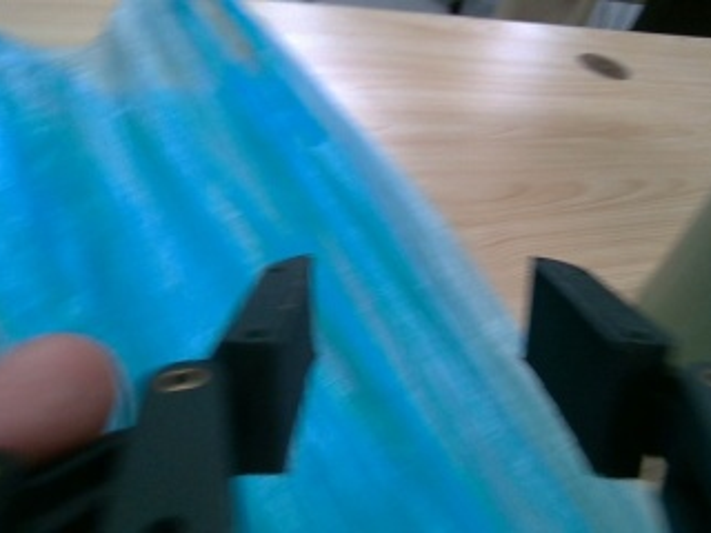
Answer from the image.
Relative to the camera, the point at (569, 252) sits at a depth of 254 mm.
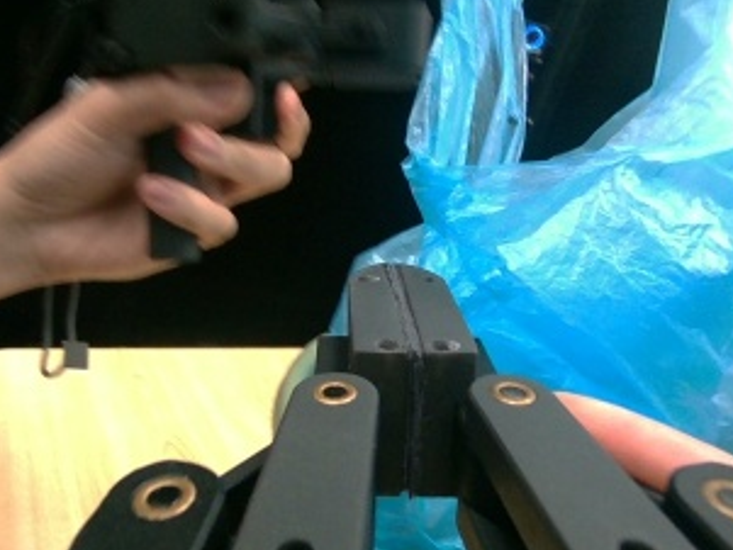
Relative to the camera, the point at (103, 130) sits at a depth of 209 mm.
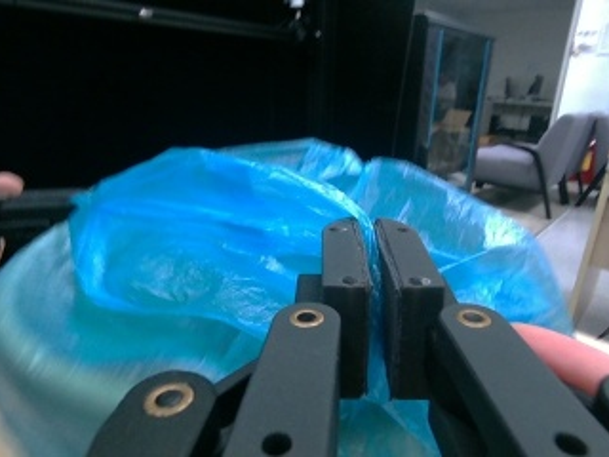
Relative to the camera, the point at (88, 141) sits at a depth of 1129 mm.
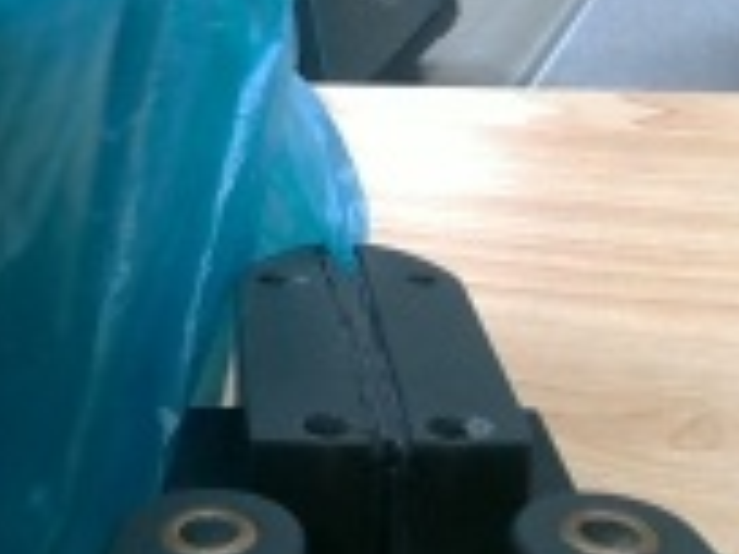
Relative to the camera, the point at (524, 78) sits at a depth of 2007 mm.
